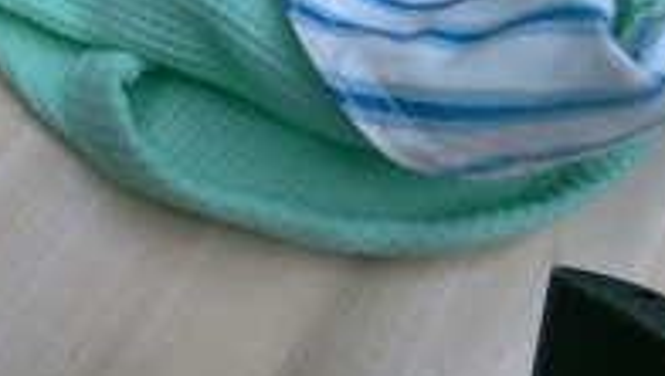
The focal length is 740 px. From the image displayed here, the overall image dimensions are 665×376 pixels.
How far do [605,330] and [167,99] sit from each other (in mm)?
93

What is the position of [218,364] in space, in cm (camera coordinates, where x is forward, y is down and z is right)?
(13.2, 3.2, -2.1)

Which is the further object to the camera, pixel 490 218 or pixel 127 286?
pixel 490 218

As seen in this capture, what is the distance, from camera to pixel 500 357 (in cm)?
14.8

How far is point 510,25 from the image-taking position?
135mm

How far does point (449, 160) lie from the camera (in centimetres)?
13.7

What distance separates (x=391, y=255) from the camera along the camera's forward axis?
0.15 metres

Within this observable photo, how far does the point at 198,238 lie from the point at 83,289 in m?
0.03

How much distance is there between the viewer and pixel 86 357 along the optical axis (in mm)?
126

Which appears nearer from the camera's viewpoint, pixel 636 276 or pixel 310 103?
pixel 310 103

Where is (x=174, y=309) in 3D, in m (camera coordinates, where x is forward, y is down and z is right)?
(0.134, 0.023, -0.030)

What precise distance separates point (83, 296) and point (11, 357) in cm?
1.7

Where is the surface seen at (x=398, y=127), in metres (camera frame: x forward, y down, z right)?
(0.135, -0.010, 0.011)

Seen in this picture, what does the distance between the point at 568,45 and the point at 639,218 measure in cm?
5.7

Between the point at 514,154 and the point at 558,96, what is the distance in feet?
0.04

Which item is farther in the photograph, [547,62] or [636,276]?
[636,276]

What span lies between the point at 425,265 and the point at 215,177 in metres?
0.05

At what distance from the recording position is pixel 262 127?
151mm

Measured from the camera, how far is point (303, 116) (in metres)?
0.14

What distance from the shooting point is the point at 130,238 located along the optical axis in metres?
0.14

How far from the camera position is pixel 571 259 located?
0.16 metres
